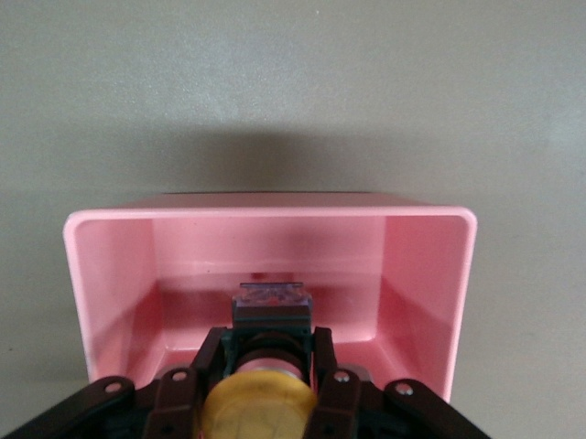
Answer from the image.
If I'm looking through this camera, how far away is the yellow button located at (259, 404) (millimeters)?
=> Around 107 mm.
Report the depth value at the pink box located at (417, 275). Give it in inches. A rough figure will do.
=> Looks like 7 in.
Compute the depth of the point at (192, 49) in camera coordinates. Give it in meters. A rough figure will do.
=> Looks like 0.17 m.
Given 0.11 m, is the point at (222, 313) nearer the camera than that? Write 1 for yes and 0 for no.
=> 0
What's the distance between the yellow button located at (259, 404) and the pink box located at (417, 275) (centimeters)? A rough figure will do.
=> 10 cm or so.
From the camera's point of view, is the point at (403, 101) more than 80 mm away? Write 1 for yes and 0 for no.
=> 1
